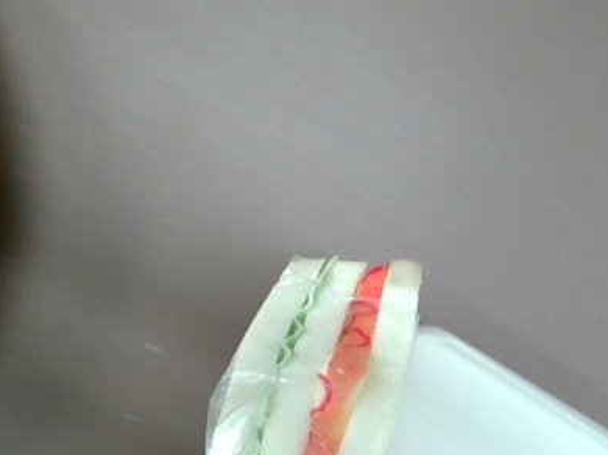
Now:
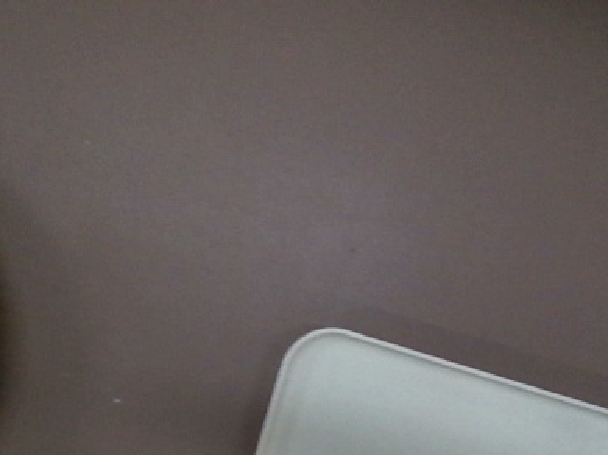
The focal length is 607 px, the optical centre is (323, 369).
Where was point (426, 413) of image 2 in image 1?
[505, 445]
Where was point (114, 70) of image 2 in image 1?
out of view
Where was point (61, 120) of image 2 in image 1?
out of view
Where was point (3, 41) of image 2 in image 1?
out of view
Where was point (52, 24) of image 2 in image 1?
out of view
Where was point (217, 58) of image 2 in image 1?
out of view
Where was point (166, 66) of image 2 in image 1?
out of view
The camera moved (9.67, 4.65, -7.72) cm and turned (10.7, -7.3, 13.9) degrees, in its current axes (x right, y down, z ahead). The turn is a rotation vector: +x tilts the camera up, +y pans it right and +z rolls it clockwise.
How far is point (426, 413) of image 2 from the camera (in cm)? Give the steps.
Match in image 1: (505, 445)
Lens distortion: small
Without the rotation = (505, 445) rotated by (-10.7, 7.3, -13.9) degrees = (630, 509)
Disparity in x = 630 − 426 = 204 px
Pixels from centre = 630 − 323 = 307 px
Depth = (focal length × move right − pixels from centre × move ahead) / disparity = (607 × 9.67 − 307 × (-7.72)) / 204 = (5869.69 − (-2370.04)) / 204 = 8239.73 / 204 = 40.4 cm
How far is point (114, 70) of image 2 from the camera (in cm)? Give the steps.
Match in image 1: out of view, so can't triangulate
Estimated depth ≈ 39.3 cm
